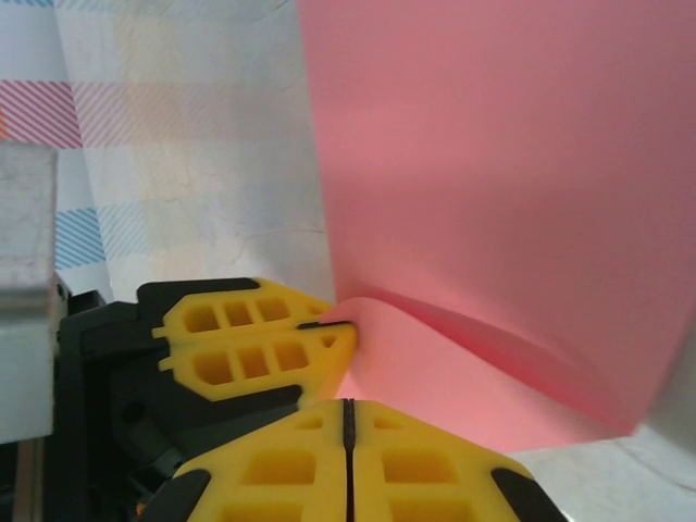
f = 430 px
which farther point <77, 386> vs point <631, 30>	Point <77, 386>
point <169, 190> depth	29.9 centimetres
range point <404, 59> to point <461, 260>	5.5 centimetres
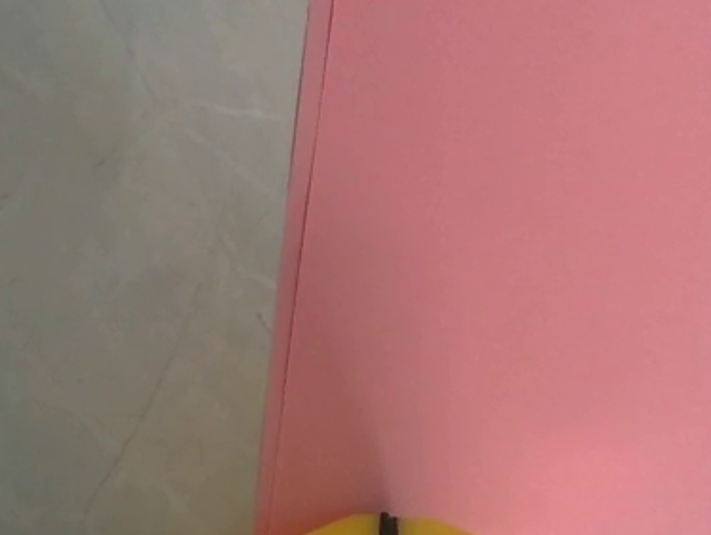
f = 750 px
point <198, 319> depth	7.8 centimetres
range point <255, 479> to point <514, 177>	4.8 centimetres
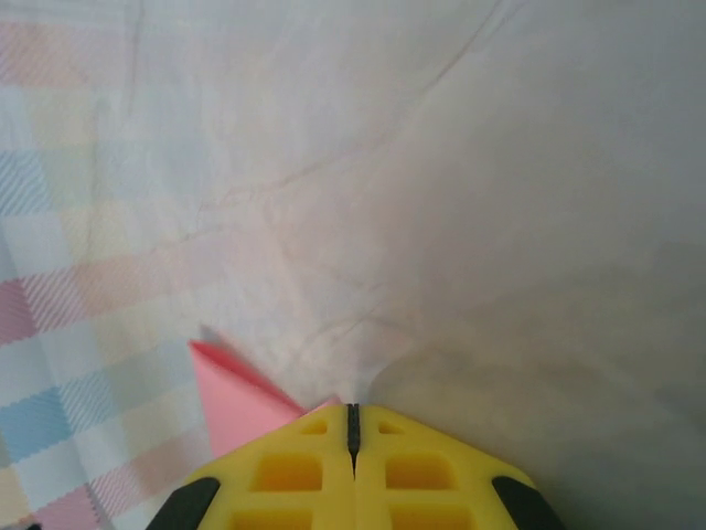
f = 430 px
point <406, 33> depth	6.3 centimetres
range point <406, 33> to point <149, 236>	13.2 centimetres
